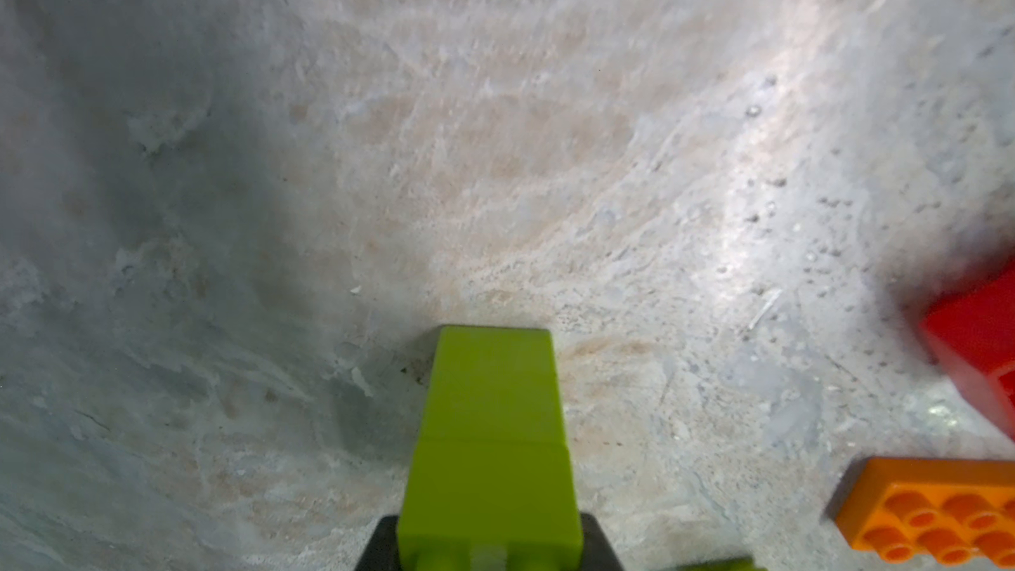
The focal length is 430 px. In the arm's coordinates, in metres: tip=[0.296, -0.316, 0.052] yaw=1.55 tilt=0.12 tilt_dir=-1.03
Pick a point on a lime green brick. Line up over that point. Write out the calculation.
Lime green brick: at (491, 490)
Where the gripper would land: (483, 533)
Offset right in the image ≈ 0.003 m
Offset up in the image ≈ 0.024 m
Image right, in the arm's axes = (cos(yaw), sin(yaw)) = (cos(1.55), sin(1.55)) = (0.021, 1.000)
Image up, in the arm's axes = (-sin(yaw), cos(yaw)) = (-1.000, 0.021)
Move = offset right × image right + offset up × image up = 0.003 × (0.021, 1.000) + 0.024 × (-1.000, 0.021) = (-0.024, 0.004) m
Goal = tip + move = (0.296, -0.316) + (-0.024, 0.004) = (0.272, -0.312) m
Length of the move = √((-0.024)² + 0.004²) = 0.024 m
Already lined up (within 0.02 m)? 0.024 ≥ 0.02, so no
